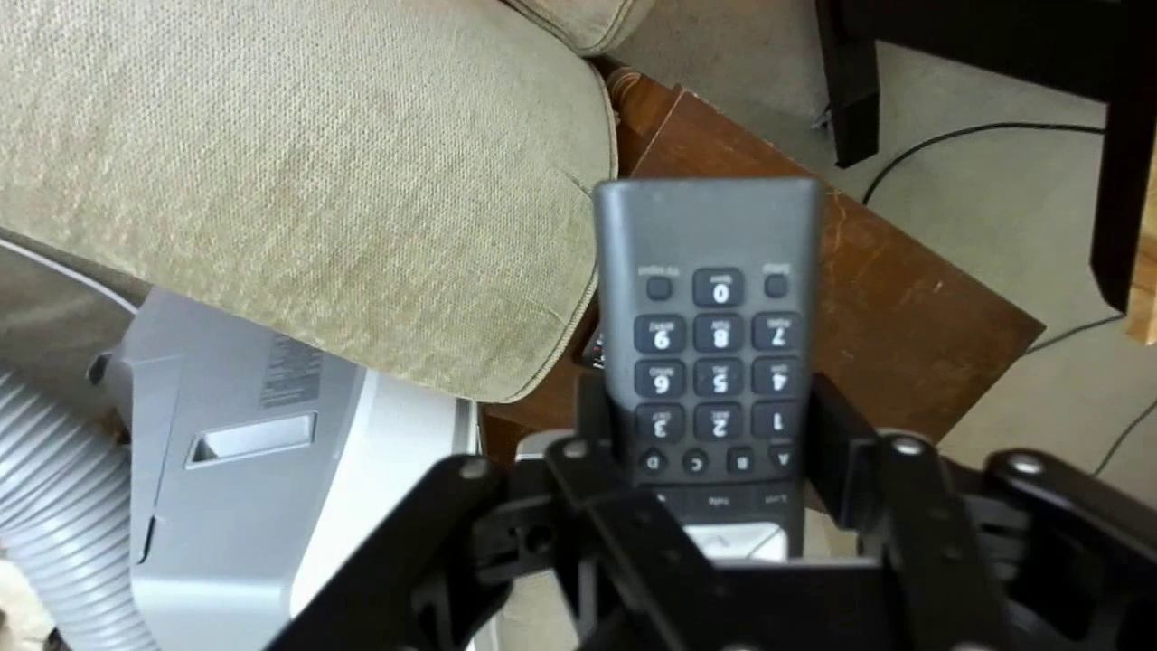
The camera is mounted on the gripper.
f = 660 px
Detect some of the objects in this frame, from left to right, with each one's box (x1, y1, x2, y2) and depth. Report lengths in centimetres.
1. gray exhaust hose: [0, 366, 158, 651]; 57.0 cm
2. beige sofa: [0, 0, 652, 401]; 45.0 cm
3. brown wooden side table: [484, 67, 1043, 461]; 84.2 cm
4. black wooden furniture: [816, 0, 1157, 312]; 63.8 cm

